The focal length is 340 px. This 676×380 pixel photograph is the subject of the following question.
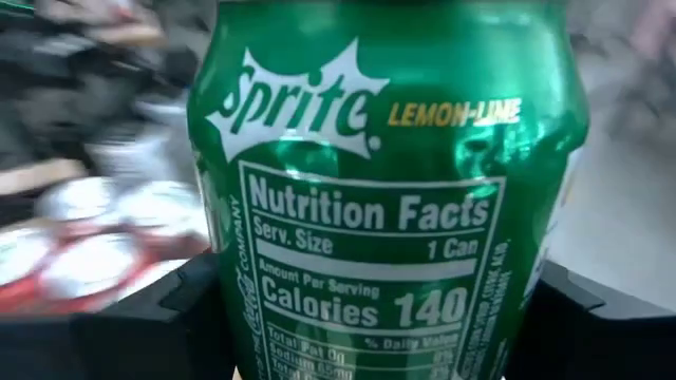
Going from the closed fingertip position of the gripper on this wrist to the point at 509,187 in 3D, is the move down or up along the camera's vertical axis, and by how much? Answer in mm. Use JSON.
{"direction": "up", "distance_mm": 18}

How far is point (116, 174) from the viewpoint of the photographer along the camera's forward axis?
31.1 cm

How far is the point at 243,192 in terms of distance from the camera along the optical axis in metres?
0.055

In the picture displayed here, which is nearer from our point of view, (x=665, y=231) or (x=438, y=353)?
(x=438, y=353)

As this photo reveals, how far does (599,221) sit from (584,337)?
205.8 cm

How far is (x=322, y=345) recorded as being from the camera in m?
0.061

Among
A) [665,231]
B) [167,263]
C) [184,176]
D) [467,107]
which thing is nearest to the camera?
[467,107]

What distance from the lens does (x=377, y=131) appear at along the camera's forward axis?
0.047 metres

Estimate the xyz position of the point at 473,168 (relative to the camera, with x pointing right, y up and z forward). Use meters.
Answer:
(0.019, 0.003, 0.048)

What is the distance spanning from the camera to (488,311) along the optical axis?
5.9 cm

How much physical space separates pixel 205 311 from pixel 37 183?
0.347 metres

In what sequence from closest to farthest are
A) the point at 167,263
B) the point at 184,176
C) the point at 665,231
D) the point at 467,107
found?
the point at 467,107, the point at 167,263, the point at 184,176, the point at 665,231

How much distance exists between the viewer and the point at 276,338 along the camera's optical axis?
65mm

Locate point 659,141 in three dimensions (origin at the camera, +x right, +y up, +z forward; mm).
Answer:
(2035, 283, 2143)

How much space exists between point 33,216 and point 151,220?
103 millimetres

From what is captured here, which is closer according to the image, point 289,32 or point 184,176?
point 289,32

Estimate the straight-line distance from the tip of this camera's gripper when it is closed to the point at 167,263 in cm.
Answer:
19.4

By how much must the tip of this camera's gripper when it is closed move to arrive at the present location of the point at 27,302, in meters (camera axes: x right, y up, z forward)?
(-0.213, -0.058, 0.115)

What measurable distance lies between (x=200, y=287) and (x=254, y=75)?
43 mm

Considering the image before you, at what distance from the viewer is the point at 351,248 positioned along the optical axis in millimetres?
52

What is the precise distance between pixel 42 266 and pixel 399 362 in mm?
284

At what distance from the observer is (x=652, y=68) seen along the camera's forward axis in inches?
85.13

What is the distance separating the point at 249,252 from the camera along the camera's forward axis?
2.33 inches

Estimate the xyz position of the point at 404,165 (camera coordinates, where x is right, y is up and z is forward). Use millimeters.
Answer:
(9, 3, 47)

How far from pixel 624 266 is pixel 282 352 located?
6.390 ft

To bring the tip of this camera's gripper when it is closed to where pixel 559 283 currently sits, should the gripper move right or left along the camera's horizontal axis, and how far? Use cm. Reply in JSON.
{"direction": "right", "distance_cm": 3.5}

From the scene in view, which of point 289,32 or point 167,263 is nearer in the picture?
point 289,32
